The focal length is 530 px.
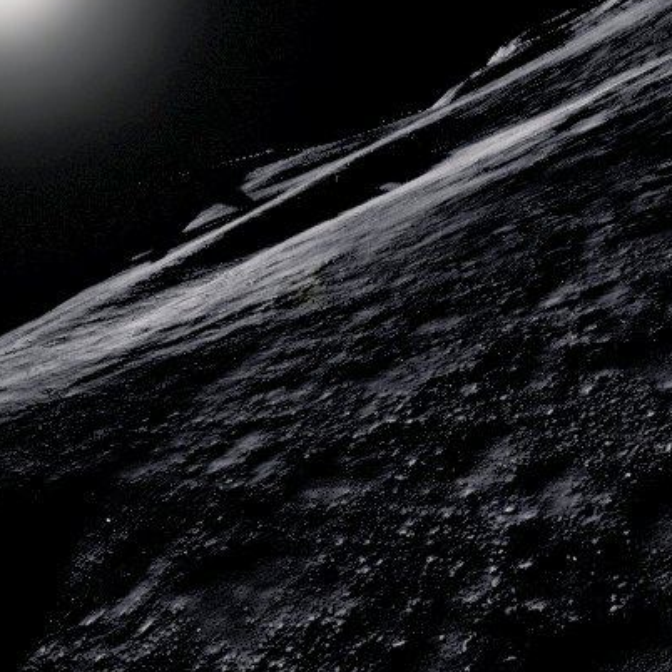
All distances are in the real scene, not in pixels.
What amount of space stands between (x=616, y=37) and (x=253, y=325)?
47.9 meters

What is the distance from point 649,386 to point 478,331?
315cm

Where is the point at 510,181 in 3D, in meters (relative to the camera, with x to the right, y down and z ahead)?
(5.24, -4.55, 15.90)

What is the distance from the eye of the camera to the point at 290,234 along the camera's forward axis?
29.7 meters

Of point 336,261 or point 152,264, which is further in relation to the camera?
point 152,264

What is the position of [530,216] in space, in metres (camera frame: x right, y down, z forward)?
(4.65, -2.80, 12.54)

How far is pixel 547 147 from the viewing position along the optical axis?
17.8 meters

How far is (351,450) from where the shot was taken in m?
7.15

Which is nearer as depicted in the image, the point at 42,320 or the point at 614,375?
the point at 614,375

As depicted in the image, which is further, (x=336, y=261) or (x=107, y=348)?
(x=107, y=348)

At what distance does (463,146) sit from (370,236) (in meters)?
21.0

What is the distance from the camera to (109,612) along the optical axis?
21.4 ft

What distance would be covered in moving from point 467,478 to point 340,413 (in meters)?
2.78

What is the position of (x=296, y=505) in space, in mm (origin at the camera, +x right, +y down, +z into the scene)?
(-472, 2135, 6606)

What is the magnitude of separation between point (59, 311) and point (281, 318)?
2823cm

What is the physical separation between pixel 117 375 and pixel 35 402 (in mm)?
2336

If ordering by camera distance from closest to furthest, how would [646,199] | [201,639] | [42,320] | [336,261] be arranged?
[201,639], [646,199], [336,261], [42,320]

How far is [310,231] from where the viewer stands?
88.3 ft

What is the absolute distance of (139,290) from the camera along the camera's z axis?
2712cm

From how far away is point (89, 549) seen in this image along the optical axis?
25.9 ft

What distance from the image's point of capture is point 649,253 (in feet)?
28.6

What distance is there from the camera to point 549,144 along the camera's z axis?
18.2 meters

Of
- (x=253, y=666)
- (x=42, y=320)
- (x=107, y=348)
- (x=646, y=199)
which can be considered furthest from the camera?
(x=42, y=320)
